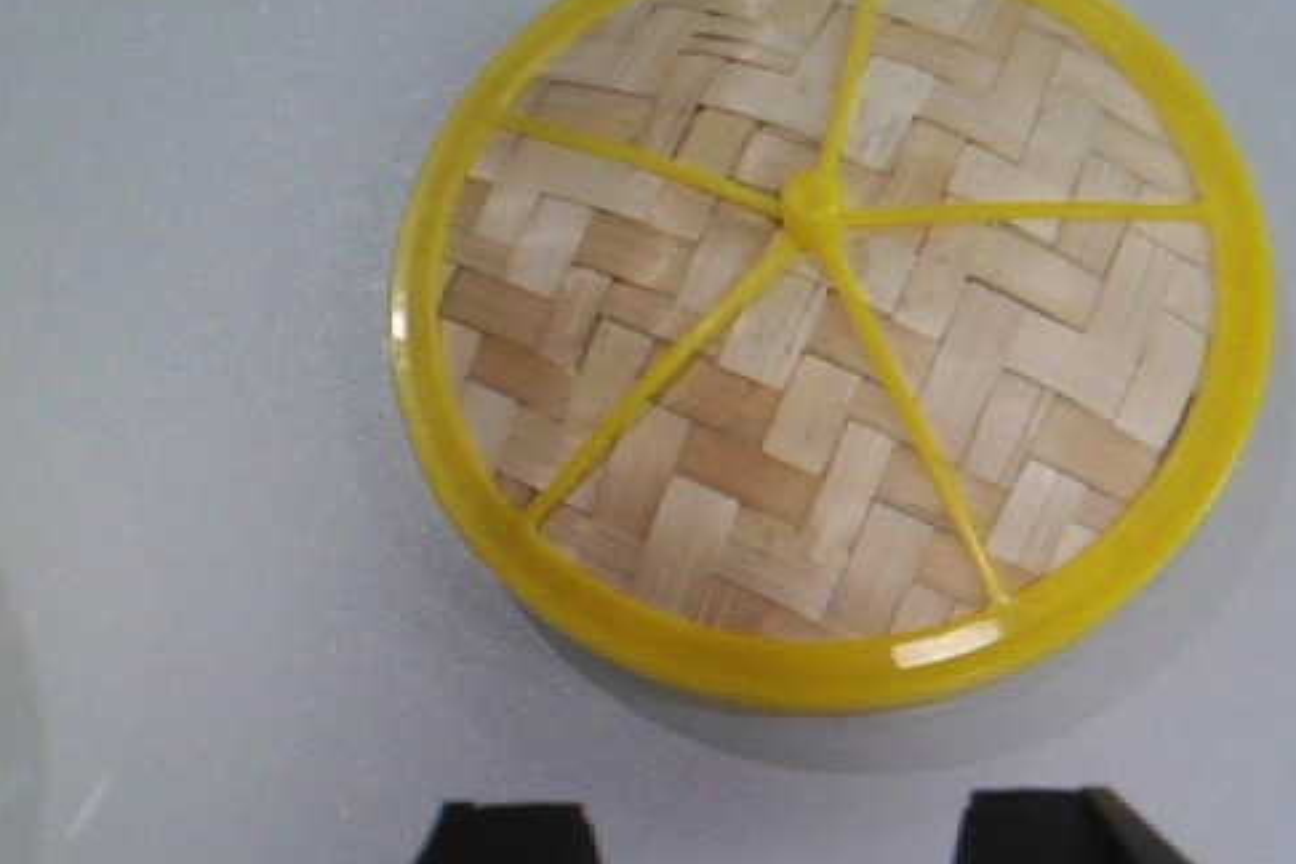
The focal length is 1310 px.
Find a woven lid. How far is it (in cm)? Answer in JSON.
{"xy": [836, 286], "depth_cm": 31.3}
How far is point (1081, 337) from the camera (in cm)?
31.6
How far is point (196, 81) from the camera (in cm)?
39.2
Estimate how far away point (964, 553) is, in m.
0.306
